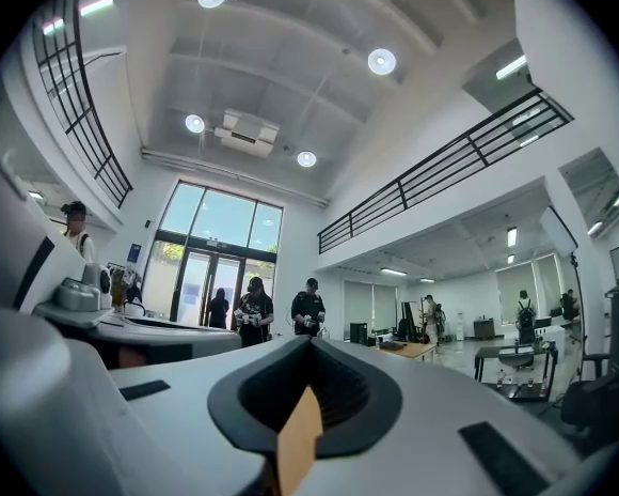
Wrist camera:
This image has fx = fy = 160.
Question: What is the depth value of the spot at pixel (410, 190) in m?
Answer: ~2.55 metres.

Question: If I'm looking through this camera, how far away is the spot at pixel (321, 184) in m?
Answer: ~5.63 metres.

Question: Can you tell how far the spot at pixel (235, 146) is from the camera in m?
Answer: ~3.92 metres.

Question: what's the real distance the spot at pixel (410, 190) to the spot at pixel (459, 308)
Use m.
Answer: ~5.54 metres.

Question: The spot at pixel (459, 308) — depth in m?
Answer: ~4.57 metres.

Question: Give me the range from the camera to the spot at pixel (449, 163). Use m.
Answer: ~1.91 metres.

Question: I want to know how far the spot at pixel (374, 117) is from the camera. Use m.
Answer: ~3.59 metres.

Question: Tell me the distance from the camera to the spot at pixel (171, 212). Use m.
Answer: ~3.79 metres.

